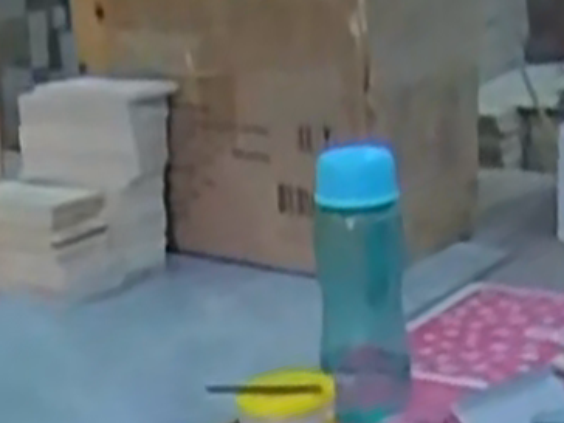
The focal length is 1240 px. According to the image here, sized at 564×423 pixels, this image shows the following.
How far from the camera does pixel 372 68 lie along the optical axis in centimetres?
131.6

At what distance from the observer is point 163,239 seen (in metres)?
1.53

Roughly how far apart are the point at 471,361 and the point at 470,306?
7.02 inches

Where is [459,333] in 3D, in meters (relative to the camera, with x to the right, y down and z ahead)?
(0.183, 0.126, 1.269)

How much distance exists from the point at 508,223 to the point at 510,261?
0.13 metres

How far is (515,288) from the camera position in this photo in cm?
140.3

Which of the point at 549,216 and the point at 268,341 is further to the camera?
the point at 549,216

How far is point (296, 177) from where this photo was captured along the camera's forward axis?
1.40 m

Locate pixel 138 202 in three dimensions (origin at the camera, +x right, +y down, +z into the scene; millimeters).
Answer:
(-171, -11, 1486)

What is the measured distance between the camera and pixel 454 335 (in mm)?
1280

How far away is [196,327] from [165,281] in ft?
0.43

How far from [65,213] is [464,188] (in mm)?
478

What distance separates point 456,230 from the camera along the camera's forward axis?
59.34 inches

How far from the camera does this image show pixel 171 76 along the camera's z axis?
1.44 m

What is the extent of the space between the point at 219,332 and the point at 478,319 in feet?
0.90

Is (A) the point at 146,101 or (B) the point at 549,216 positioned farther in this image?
(B) the point at 549,216

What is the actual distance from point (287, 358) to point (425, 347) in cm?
17.0

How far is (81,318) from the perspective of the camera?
1.32 meters

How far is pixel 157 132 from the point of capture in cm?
147.4

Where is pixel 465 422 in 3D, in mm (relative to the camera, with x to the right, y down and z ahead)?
(148, 170, 988)
